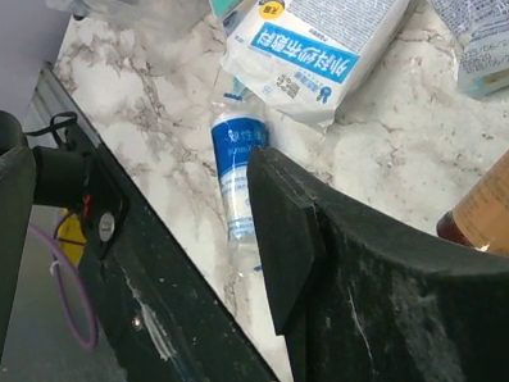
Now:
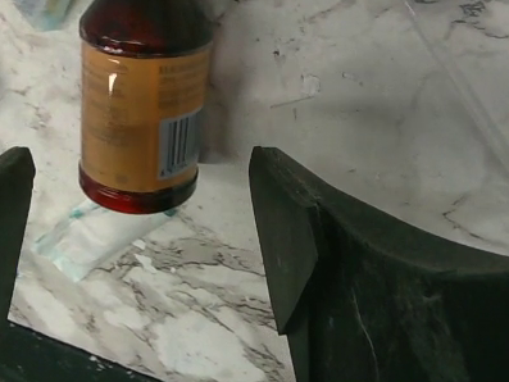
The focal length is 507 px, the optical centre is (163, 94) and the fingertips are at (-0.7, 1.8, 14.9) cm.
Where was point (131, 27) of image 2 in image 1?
out of view
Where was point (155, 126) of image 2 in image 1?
out of view
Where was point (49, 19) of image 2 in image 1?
[479, 87]
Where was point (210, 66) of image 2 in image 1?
out of view
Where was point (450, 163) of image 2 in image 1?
out of view
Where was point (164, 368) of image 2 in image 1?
out of view
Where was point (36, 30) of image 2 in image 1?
[455, 88]
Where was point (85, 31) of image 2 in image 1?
out of view
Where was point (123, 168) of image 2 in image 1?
out of view
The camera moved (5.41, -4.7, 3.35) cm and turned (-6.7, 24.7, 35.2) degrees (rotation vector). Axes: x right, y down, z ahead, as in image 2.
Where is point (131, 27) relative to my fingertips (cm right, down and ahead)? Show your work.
Same point in image 1: out of view, so can't triangulate
Depth by eye ~ 15.3 cm
Right of the camera = (x - centre x) * depth / focal length = (131 - 163) * 15.3 / 507 = -1.0 cm
Down from the camera = (y - centre y) * depth / focal length = (27 - 94) * 15.3 / 507 = -2.0 cm
From the fingertips = (right, down, depth) - fingertips = (-1.0, -2.0, 15.3) - (-0.7, 1.8, 14.9) = (-0.3, -3.8, 0.4) cm
Between the fingers? no
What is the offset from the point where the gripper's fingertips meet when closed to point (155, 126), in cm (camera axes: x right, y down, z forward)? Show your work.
Same point in image 1: out of view, so can't triangulate
Depth by eye ~ 16.0 cm
Right of the camera = (x - centre x) * depth / focal length = (155 - 163) * 16.0 / 507 = -0.3 cm
Down from the camera = (y - centre y) * depth / focal length = (126 - 94) * 16.0 / 507 = 1.0 cm
From the fingertips = (right, down, depth) - fingertips = (-0.3, 1.0, 16.0) - (-0.7, 1.8, 14.9) = (0.4, -0.8, 1.1) cm
Between the fingers? maybe
